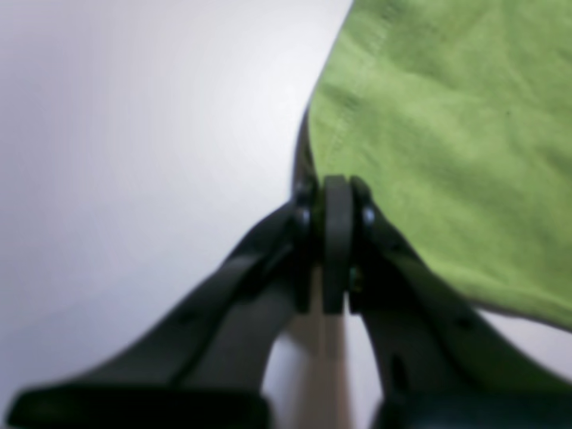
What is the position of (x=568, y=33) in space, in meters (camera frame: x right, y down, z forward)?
(0.136, -0.088, 0.140)

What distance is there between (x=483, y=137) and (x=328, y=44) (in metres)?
0.08

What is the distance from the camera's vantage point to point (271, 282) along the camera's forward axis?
0.275 ft

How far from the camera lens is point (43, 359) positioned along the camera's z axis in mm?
110

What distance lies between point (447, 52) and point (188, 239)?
133 millimetres

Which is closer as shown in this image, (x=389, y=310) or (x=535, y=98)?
(x=389, y=310)

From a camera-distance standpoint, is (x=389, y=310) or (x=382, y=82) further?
(x=382, y=82)

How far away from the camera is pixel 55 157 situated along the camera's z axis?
118 mm

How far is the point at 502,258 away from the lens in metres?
0.13

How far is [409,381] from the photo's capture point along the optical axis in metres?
0.07

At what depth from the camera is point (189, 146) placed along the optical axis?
122 mm

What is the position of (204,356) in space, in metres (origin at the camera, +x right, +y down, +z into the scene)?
(-0.014, 0.024, 0.056)

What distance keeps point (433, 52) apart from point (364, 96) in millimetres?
40

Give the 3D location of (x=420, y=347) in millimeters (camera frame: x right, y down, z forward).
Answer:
(27, 27, 63)

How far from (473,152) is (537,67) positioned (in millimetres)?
59

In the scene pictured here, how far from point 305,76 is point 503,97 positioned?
0.09 m

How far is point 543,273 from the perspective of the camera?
12.8 cm

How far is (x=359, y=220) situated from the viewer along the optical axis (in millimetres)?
97

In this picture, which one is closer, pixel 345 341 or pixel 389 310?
pixel 389 310

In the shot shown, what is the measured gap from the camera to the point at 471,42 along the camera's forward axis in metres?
0.14

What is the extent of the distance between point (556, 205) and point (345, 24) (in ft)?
0.40
